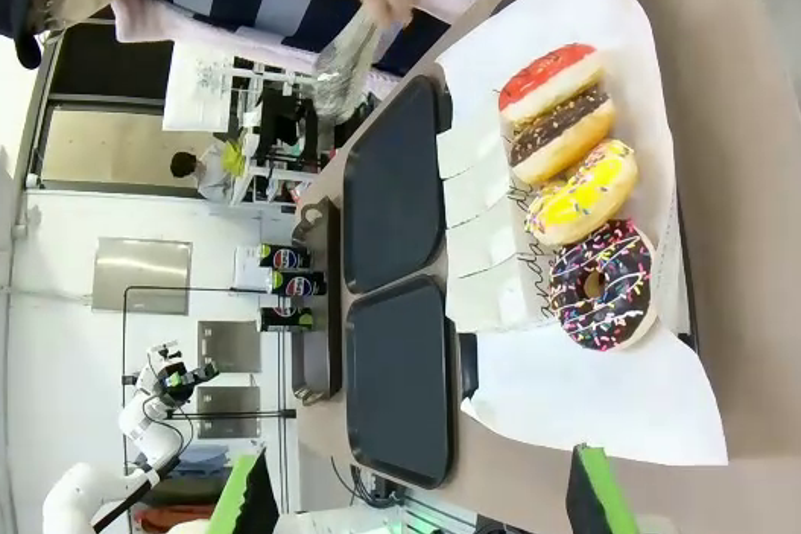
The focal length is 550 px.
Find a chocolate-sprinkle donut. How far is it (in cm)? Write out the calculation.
Pixel: (607, 320)
Endpoints: (598, 229), (604, 349)
Size in pixels = √((604 − 598)² + (349 − 229)²) = 120 px
Actual size ≈ 8.0 cm
Depth = focal length × actual size ÷ size in pixels = 550 × 8.0 ÷ 120 = 36.7 cm
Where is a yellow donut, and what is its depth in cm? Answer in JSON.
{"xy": [573, 207], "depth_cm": 34.3}
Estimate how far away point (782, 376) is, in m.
0.26
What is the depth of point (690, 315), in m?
0.32
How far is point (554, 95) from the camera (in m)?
0.37
